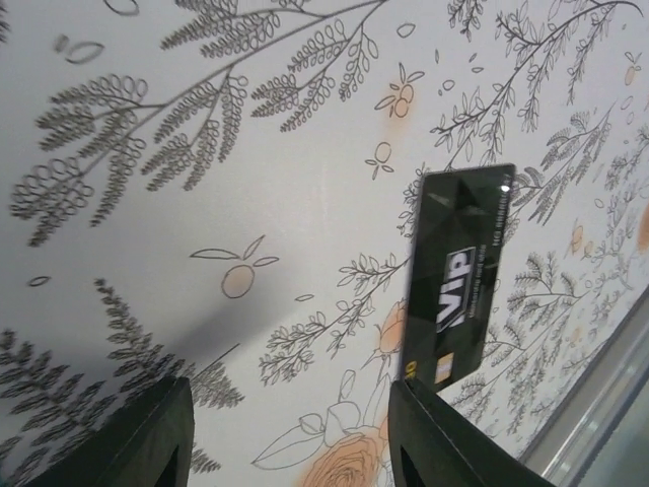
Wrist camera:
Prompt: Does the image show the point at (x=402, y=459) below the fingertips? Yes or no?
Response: yes

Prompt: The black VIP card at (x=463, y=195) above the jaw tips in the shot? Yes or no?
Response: yes

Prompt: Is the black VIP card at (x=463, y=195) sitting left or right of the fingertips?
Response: right

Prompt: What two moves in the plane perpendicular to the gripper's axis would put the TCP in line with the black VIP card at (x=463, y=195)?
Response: right by 5.6 centimeters and up by 2.5 centimeters

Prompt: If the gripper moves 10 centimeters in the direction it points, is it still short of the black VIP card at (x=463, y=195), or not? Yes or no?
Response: no

